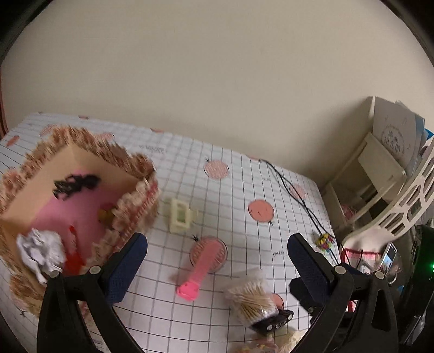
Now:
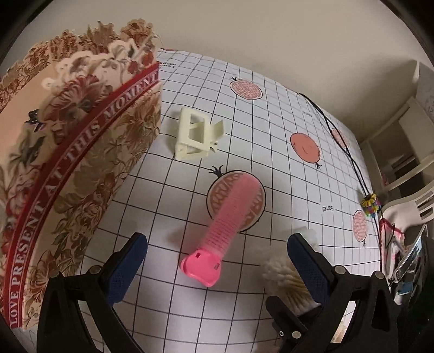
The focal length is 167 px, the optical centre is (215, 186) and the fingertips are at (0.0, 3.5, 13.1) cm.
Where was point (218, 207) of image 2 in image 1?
[197, 259]
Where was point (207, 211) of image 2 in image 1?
[190, 262]
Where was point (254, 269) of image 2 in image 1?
[221, 294]
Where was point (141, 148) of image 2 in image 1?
[150, 226]
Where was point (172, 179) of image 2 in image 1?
[168, 244]
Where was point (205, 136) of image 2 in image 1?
[187, 218]
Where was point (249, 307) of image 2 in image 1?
[220, 317]
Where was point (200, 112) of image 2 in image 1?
[183, 198]
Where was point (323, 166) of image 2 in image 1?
[276, 222]
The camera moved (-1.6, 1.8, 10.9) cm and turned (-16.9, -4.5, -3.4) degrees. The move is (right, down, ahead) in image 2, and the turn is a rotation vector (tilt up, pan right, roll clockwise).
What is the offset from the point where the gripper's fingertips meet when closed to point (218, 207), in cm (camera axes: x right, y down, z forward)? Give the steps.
Same point in image 1: (197, 259)
Lens distortion: small
Corrected for the turn = (197, 259) rotated by (16.9, 4.5, 3.4) degrees = (209, 205)
Shift in x = 209 − 218 = -9 px, too small to triangulate
Depth by eye ≈ 14.8 cm
Right of the camera = (x − centre x) × depth ÷ focal length = (218 − 215) × 14.8 ÷ 167 = 0.3 cm
Down from the camera = (y − centre y) × depth ÷ focal length = (207 − 186) × 14.8 ÷ 167 = 1.9 cm
From the fingertips = (right, down, depth) − fingertips = (0.3, 1.9, 14.8) − (0.0, 3.5, 13.1) = (0.3, -1.6, 1.7) cm
Between the fingers? no
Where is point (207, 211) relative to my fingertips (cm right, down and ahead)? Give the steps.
Same point in image 1: (190, 262)
Lens distortion: small
Corrected for the turn = (190, 262) rotated by (16.9, 4.5, 3.4) degrees = (202, 207)
Shift in x = 202 − 207 = -5 px, too small to triangulate
Depth by eye ≈ 14.4 cm
Right of the camera = (x − centre x) × depth ÷ focal length = (207 − 215) × 14.4 ÷ 167 = -0.7 cm
Down from the camera = (y − centre y) × depth ÷ focal length = (211 − 186) × 14.4 ÷ 167 = 2.2 cm
From the fingertips = (right, down, depth) − fingertips = (-0.7, 2.2, 14.4) − (0.0, 3.5, 13.1) = (-0.7, -1.3, 1.3) cm
Between the fingers? no
